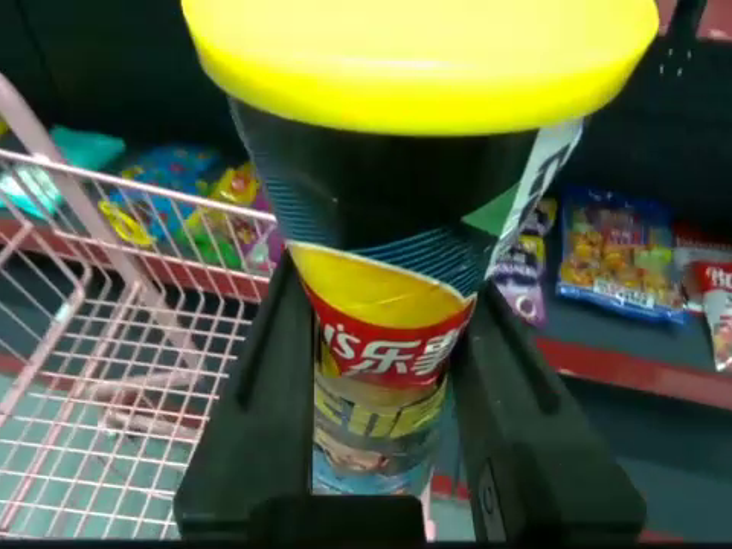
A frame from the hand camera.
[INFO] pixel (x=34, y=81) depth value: 856 mm
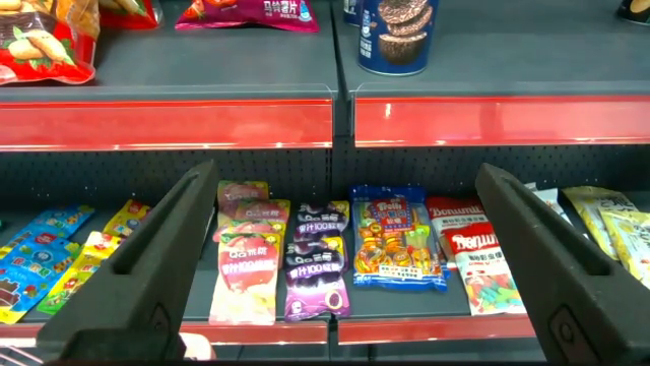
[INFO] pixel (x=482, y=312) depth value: 561 mm
